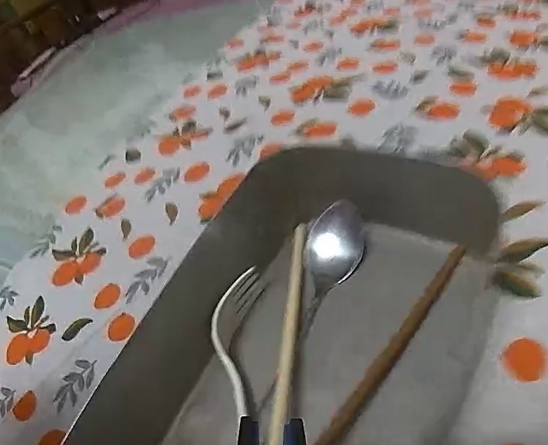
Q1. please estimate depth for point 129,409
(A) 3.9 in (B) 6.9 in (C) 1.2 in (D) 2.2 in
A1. B

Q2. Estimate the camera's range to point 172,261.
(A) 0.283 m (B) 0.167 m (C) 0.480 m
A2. A

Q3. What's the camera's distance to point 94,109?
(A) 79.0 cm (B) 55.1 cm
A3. B

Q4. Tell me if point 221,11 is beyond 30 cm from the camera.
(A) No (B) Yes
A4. B

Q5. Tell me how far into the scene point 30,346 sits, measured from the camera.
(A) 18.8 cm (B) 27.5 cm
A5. B

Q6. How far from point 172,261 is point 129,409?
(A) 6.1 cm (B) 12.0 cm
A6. B

